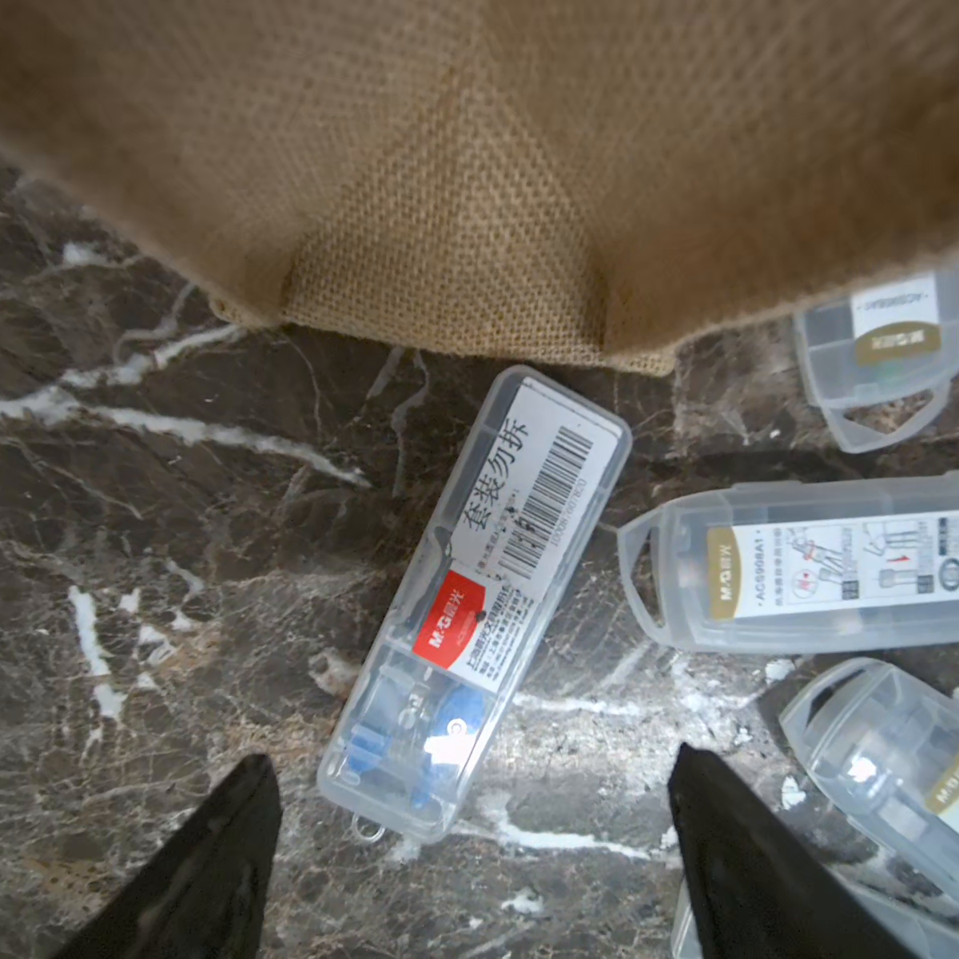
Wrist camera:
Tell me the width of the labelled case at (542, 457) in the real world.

About 1.6 inches.

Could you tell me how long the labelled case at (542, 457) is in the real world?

Estimated 4.9 inches.

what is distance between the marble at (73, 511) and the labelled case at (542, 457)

Around 5.3 inches, point to point.

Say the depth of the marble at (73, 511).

Approximately 6.1 inches.

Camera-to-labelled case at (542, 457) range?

5.6 inches from the camera.

